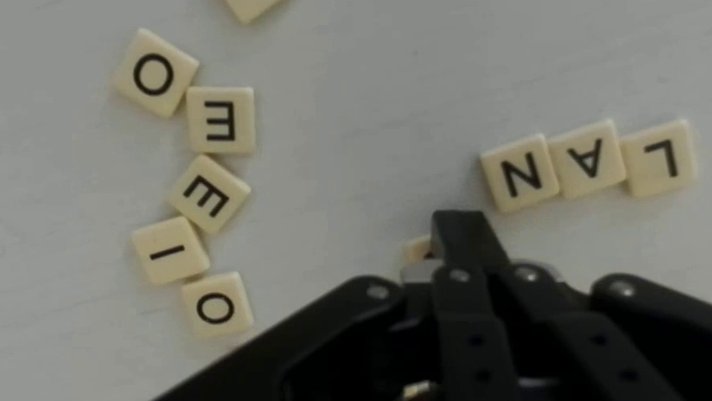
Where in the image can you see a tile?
(417, 249)

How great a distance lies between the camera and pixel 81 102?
0.546 ft

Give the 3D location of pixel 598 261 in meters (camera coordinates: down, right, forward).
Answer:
(0.019, 0.074, 0.180)

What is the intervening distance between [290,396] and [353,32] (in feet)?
0.330

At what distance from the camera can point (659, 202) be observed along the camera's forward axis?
0.174 metres

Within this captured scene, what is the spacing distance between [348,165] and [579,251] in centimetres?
7.5

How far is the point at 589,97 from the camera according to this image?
16.4 centimetres

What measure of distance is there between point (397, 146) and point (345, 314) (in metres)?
0.069

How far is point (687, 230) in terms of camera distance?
0.177m

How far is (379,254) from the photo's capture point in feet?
0.592

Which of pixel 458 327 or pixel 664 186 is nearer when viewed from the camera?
pixel 458 327

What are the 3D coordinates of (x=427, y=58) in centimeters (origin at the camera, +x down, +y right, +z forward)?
(-3.9, 2.0, 16.2)

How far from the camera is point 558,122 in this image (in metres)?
0.167

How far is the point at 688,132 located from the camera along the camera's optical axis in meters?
0.166

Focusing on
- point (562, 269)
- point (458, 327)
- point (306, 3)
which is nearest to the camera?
point (458, 327)

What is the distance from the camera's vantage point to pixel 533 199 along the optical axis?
0.563ft
